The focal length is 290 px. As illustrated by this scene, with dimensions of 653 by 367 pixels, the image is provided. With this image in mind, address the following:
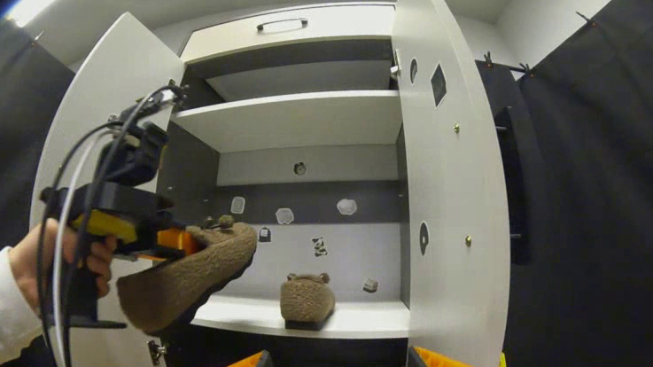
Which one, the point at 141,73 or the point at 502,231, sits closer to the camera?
the point at 502,231

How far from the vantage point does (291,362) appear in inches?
21.73

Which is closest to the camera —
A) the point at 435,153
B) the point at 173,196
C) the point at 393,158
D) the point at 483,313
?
the point at 483,313

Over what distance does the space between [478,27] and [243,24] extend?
1990 mm

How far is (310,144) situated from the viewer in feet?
2.48

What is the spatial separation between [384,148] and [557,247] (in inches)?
27.74

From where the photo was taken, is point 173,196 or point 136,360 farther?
point 173,196

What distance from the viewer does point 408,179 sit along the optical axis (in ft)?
1.38

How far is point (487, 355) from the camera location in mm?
127

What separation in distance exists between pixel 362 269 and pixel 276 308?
25.0cm

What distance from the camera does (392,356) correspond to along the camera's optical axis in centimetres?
55.8

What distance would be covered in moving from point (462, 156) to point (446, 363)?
0.553 feet

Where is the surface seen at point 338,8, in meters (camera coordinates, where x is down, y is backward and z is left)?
(-0.487, -0.564, -0.025)

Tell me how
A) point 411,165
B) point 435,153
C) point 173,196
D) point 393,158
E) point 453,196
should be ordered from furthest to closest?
point 393,158 → point 173,196 → point 411,165 → point 435,153 → point 453,196

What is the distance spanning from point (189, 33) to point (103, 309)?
2.465 feet

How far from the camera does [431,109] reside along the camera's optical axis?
0.932 feet

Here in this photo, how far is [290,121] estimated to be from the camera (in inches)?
23.96

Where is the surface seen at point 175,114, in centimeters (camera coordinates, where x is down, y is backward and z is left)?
(-18.1, -54.5, 32.8)

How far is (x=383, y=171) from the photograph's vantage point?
74.6cm

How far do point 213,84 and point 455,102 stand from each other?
671 millimetres

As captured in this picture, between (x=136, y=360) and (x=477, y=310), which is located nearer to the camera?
(x=477, y=310)

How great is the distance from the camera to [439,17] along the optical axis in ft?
0.71

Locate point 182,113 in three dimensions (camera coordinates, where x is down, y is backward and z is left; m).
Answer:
(-0.181, -0.544, 0.311)
